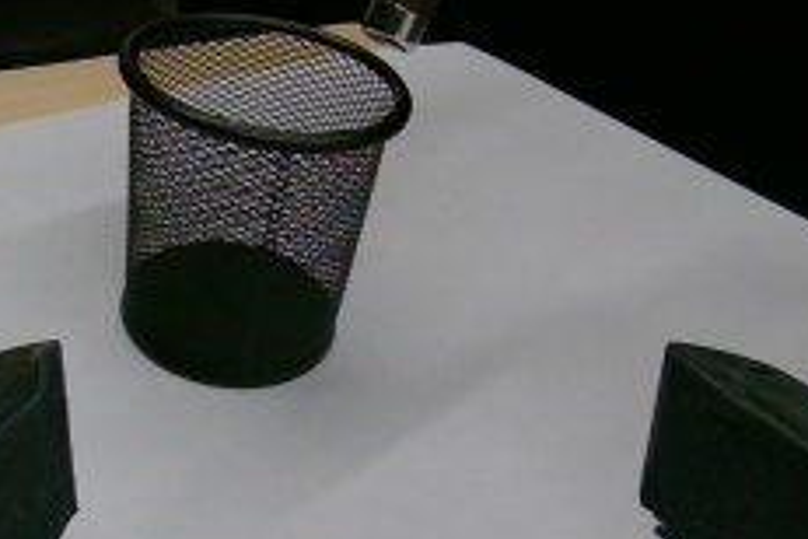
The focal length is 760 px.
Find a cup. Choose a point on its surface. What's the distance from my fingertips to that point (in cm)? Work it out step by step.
Where the fingertips would meet: at (379, 398), depth ≈ 11.2 cm
Cup: at (267, 103), depth ≈ 27.2 cm
Ahead = object depth - fingertip depth = 27.2 - 11.2 = 16.0 cm
Right of the fingertips ≈ -2.6 cm
Down from the fingertips ≈ -10.3 cm
Total distance = sqrt(ahead^2 + right^2 + down^2) = sqrt(16.0^2 + (-2.6)^2 + (-10.3)^2) = 19.2 cm
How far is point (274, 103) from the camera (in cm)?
27.2
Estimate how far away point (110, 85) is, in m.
0.468
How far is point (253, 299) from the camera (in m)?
0.248
